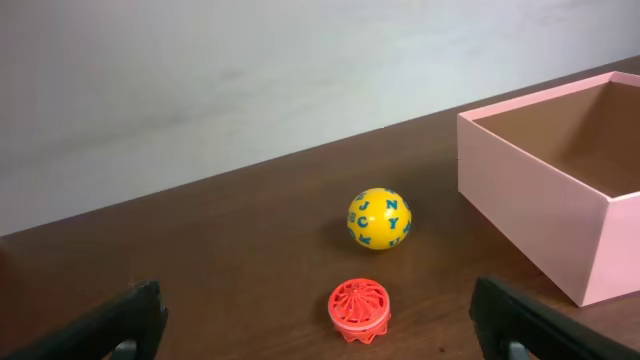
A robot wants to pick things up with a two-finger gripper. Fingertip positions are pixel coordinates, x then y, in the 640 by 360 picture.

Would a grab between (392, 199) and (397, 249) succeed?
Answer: Yes

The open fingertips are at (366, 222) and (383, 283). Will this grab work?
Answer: No

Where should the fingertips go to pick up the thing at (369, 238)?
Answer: [[341, 219], [421, 226]]

